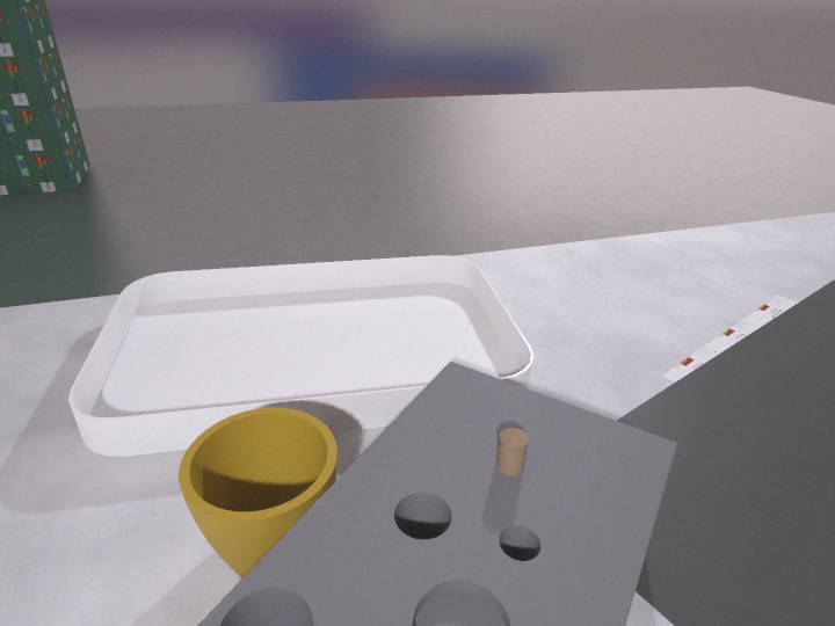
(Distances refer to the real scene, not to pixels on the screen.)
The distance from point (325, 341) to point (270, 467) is 0.17 m.
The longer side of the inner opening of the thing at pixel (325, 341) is 0.30 m.
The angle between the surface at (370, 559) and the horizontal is 0 deg.
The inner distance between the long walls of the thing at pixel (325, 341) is 0.19 m.
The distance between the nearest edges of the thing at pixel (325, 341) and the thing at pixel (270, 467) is 0.05 m.
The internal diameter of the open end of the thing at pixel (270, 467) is 0.06 m.
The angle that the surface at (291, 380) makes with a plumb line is 90 deg.
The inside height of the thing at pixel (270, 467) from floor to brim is 0.06 m.
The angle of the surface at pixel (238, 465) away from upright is 11 deg.
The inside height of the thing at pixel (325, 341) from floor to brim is 0.03 m.
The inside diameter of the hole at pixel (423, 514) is 0.02 m.
